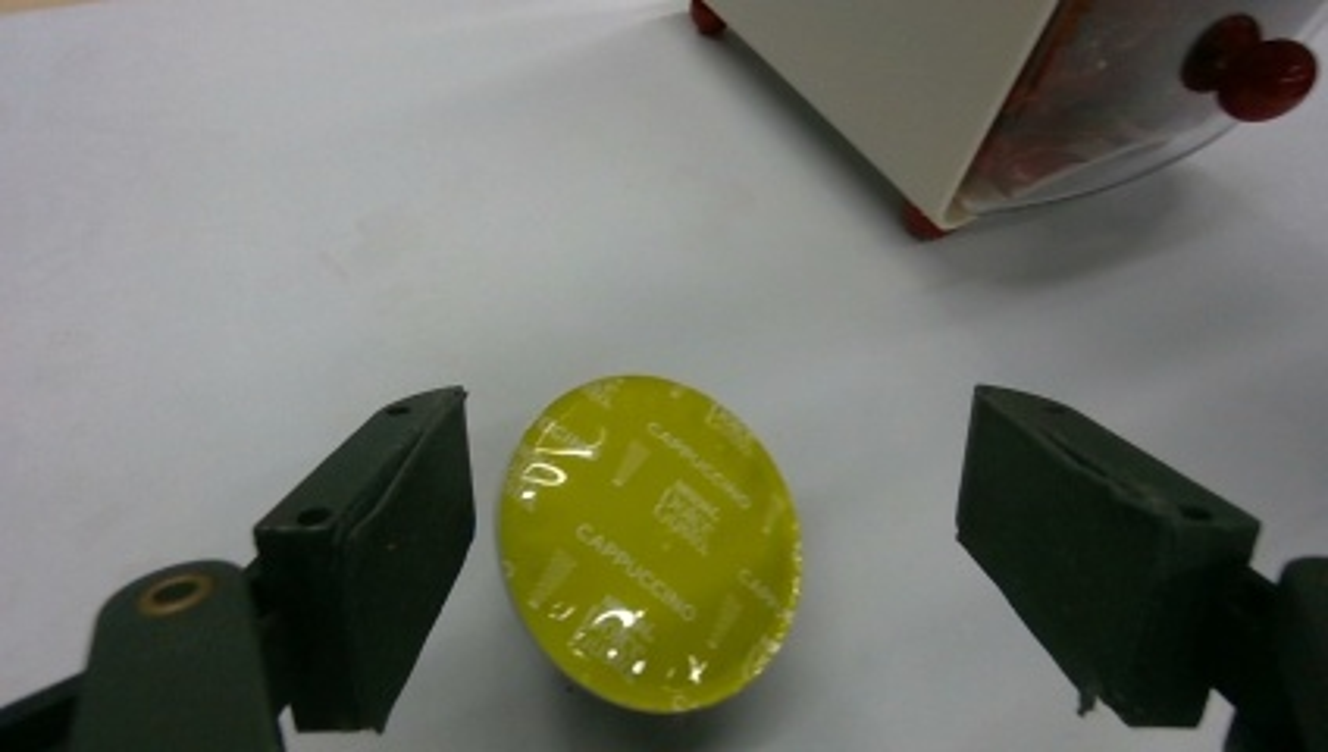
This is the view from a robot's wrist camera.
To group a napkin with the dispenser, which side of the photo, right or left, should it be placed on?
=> right
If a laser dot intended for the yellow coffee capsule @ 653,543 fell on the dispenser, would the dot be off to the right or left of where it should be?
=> right
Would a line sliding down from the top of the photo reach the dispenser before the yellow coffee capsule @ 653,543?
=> yes
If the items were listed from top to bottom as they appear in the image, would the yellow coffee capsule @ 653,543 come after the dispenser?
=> yes
